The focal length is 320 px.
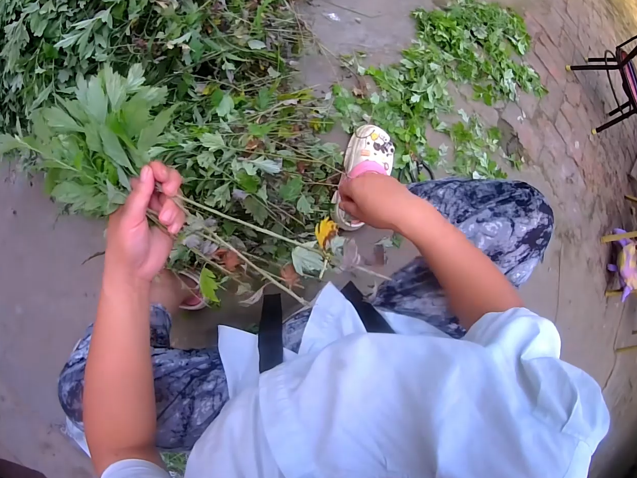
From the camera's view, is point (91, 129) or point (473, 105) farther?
point (473, 105)

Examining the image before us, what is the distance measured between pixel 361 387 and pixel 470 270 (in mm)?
202

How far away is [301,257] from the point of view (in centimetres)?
29.6

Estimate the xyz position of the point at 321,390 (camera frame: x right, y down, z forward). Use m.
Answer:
(0.005, 0.118, 0.225)

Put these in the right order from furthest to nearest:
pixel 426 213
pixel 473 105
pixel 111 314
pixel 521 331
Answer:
pixel 473 105 → pixel 426 213 → pixel 111 314 → pixel 521 331

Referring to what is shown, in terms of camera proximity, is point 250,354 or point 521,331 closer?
point 521,331

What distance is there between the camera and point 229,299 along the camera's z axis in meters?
0.79

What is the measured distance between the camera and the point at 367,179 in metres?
0.40

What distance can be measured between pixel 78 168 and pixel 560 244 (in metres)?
1.34

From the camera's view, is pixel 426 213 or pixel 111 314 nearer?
pixel 111 314

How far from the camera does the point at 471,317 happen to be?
359 millimetres

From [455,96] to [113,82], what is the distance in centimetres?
89.4

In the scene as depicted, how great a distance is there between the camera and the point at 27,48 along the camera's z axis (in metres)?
0.28

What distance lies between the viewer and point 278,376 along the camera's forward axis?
10.34 inches

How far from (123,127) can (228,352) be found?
31.7 centimetres

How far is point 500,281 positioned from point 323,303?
0.22 m

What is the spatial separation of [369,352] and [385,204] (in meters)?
0.20

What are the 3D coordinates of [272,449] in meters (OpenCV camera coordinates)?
(-0.028, 0.159, 0.196)

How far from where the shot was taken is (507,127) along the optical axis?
0.86 metres

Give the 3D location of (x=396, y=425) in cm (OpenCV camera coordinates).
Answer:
(5.8, 12.9, 18.7)

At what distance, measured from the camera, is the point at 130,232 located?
0.797 ft

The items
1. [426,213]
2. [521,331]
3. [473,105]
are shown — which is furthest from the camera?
[473,105]

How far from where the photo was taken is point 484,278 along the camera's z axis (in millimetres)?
337
